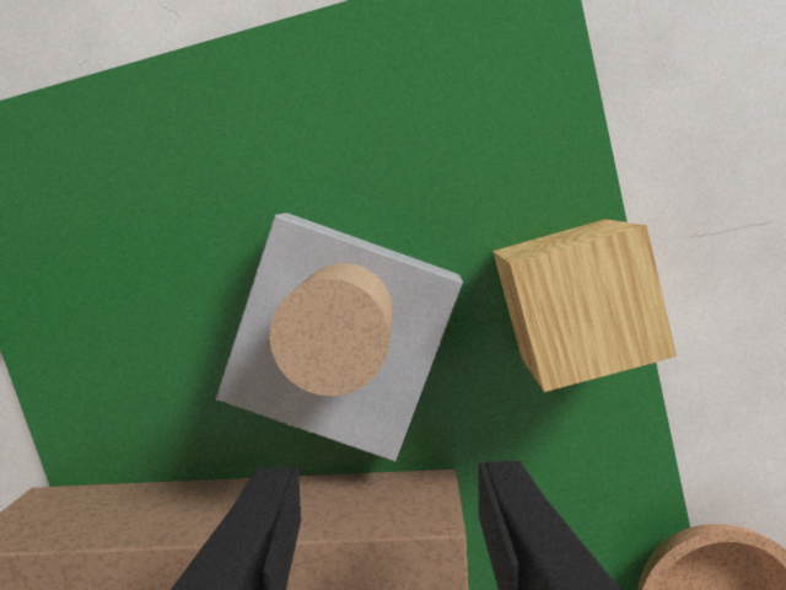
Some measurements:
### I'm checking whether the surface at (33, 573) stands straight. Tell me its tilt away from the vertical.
90°

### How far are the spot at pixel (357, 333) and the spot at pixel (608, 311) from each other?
8 cm

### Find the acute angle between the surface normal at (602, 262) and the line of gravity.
0°

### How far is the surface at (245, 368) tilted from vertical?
90°

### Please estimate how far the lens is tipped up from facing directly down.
9°

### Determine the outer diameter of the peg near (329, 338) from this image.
4 cm

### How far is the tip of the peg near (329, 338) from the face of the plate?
4 cm

